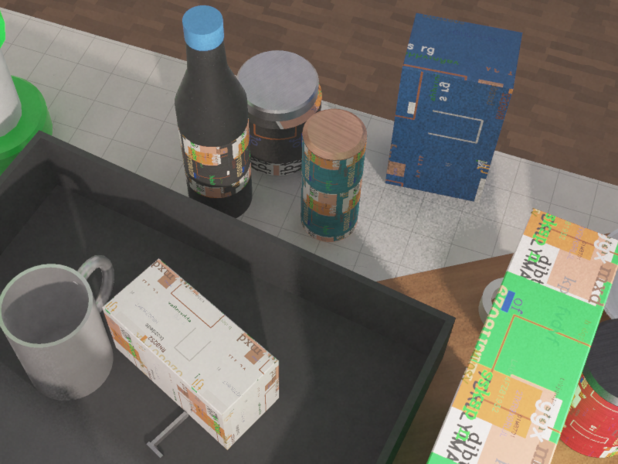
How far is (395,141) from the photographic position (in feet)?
2.834

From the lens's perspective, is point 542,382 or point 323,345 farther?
point 323,345

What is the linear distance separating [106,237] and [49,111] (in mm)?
166

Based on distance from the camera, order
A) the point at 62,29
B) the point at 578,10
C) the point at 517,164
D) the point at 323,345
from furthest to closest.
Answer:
the point at 578,10, the point at 62,29, the point at 517,164, the point at 323,345

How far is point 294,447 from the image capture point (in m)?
0.778

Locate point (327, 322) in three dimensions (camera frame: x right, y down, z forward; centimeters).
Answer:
(1.6, 7.9, 83.8)

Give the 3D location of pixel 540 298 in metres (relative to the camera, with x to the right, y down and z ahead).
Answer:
(0.125, 0.036, 0.521)

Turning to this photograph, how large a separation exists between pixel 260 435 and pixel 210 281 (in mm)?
150

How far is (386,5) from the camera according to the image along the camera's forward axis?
2.035 meters

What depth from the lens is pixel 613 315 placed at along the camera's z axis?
83.2cm

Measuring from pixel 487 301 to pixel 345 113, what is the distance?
20.5cm

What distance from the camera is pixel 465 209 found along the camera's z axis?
0.908 metres

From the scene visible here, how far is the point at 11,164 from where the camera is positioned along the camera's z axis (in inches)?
32.81

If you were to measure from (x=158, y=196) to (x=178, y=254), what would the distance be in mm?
68

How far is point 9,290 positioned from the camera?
737mm

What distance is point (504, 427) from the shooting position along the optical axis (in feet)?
1.578

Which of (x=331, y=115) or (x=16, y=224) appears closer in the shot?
(x=331, y=115)
